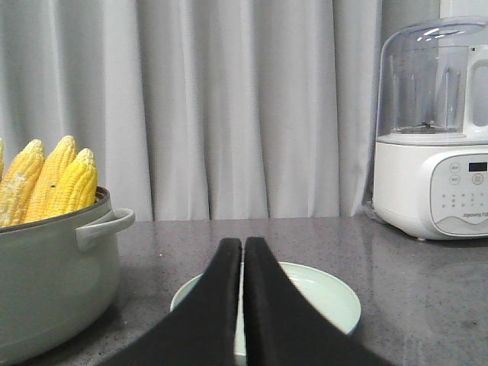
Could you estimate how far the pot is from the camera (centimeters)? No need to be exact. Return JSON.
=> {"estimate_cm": 35}
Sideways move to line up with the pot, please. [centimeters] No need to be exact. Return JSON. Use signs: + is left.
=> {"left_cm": 16}
